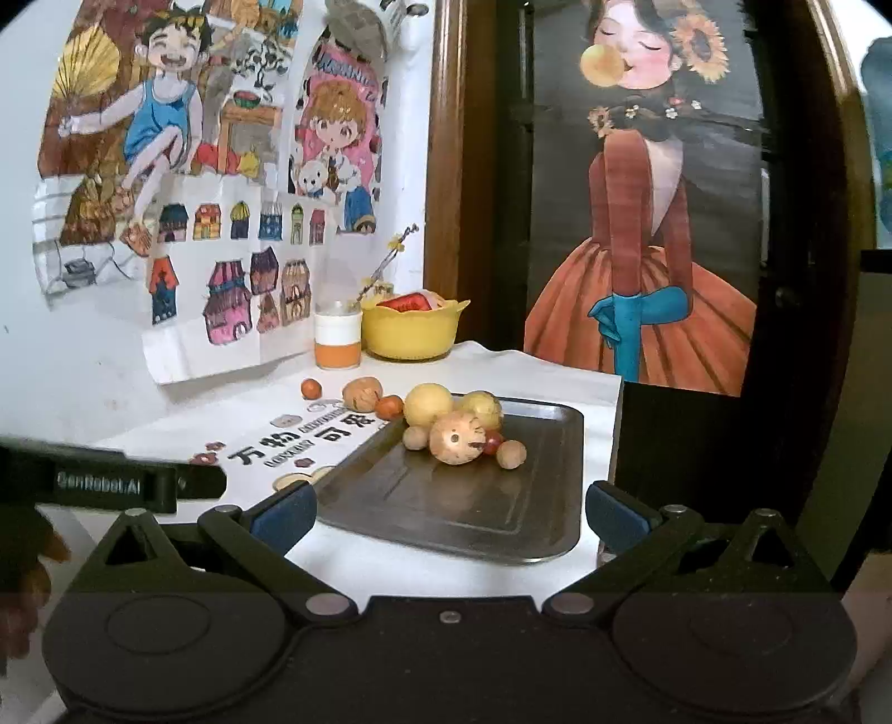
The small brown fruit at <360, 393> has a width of 4.9 cm.
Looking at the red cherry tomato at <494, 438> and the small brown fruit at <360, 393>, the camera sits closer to the red cherry tomato.
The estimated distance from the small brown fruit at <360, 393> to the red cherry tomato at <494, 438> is 17.7 cm.
